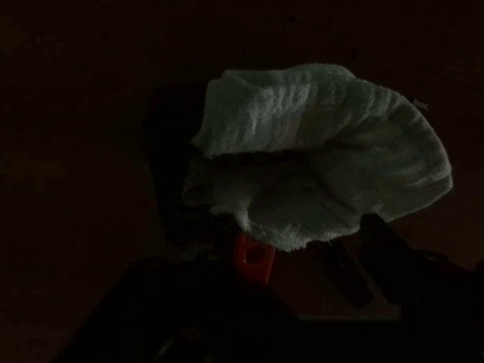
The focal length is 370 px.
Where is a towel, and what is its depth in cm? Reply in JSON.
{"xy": [311, 165], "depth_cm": 24.4}
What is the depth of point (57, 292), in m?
0.41
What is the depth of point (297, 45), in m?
0.33
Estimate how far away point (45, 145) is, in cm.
33.8
